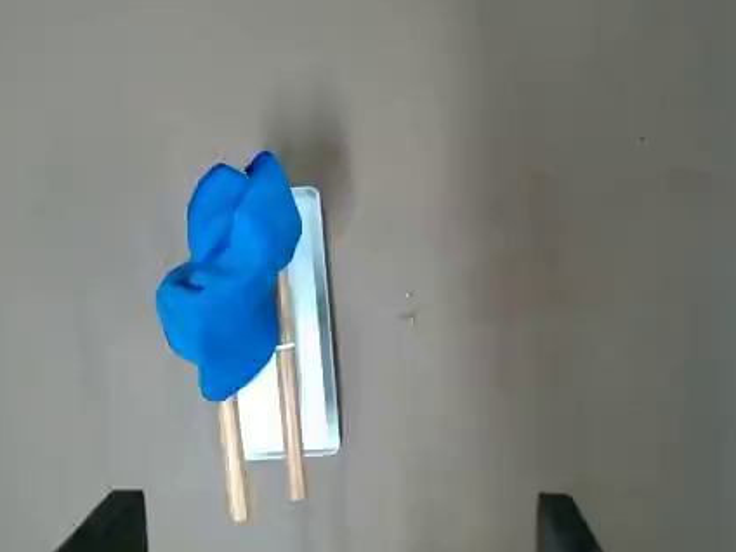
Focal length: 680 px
Which object has the greater depth, the point at <231, 386> or the point at <570, 349>?
1) the point at <231, 386>
2) the point at <570, 349>
2
how far away is the point at <115, 35> from the camera in this shot
1) 0.987 m
2) 0.593 m
3) 2.734 m
4) 1.642 m
2
Between the point at <138, 462> and the point at <658, 210>, how far is it?
1) 0.810 m
2) 0.337 m
3) 0.523 m
3
Can you measure the point at <231, 386> to the point at <570, 349>?
1) 0.803 m
2) 0.307 m
3) 0.497 m
4) 1.297 m
2
what depth is the point at <641, 469> at
1) 6.254 m
2) 2.872 m
3) 1.319 m
4) 0.606 m
4
Estimate how far from the lens the point at <709, 21> is.
1) 0.574 m
2) 0.265 m
1
How far off is the point at <138, 462> from whoever took this picture?
1) 0.621 m
2) 0.424 m
1
Distance of the point at <658, 210> from the lens?
1) 1.093 m
2) 0.170 m
3) 0.588 m
4) 0.316 m
3
